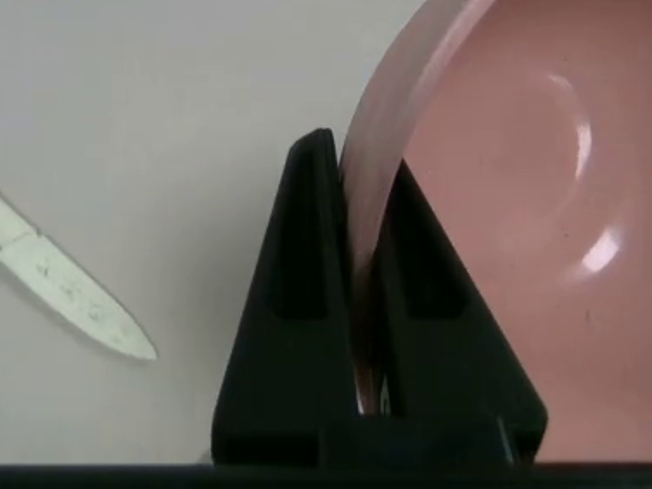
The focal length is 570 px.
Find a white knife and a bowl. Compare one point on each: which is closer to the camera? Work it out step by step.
White knife: pixel (30, 251), depth: about 33.5 cm
Bowl: pixel (618, 196), depth: about 15.6 cm
Comparison: 15.6 < 33.5
Answer: bowl
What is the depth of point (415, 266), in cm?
8.8
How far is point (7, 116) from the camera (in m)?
0.39
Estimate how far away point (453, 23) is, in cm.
8.2
